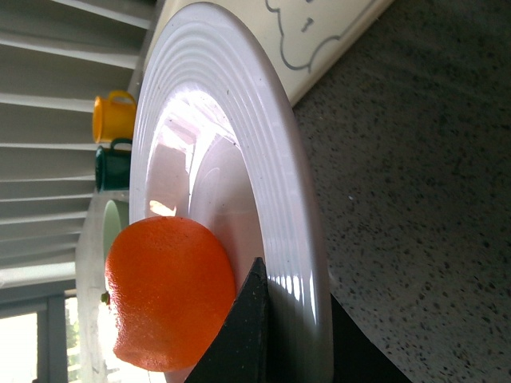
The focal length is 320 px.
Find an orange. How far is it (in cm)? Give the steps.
Position in the image: (169, 275)
Edge pixels: (109, 299), (234, 286)
Apparent size = √((234 - 109)² + (299 - 286)²) = 126 px
Actual size ≈ 5.4 cm
Depth = focal length × actual size / apparent size = 320 × 5.4 / 126 = 13.7 cm
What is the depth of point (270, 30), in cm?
24.1
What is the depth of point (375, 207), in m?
0.168
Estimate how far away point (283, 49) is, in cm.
22.8
